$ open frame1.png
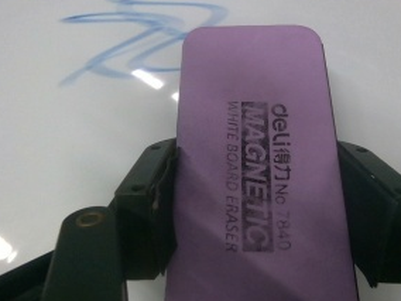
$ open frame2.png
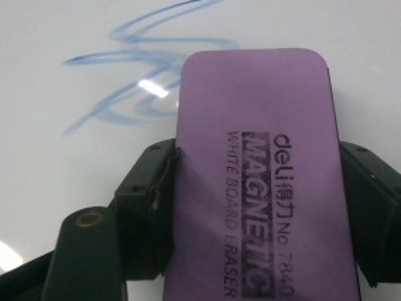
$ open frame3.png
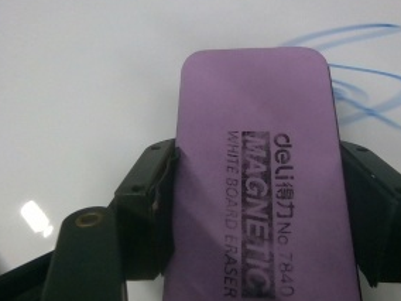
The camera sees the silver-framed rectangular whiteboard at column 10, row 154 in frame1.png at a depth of 134 millimetres.
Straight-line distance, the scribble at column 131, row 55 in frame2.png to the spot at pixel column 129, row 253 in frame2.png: 103 millimetres.
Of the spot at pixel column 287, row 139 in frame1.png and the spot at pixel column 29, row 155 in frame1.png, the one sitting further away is the spot at pixel column 29, row 155 in frame1.png.
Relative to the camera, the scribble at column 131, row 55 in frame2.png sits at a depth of 148 millimetres.
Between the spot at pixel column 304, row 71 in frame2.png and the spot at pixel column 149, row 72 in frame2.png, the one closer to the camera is the spot at pixel column 304, row 71 in frame2.png.
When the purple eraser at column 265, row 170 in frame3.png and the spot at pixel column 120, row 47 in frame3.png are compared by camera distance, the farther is the spot at pixel column 120, row 47 in frame3.png.
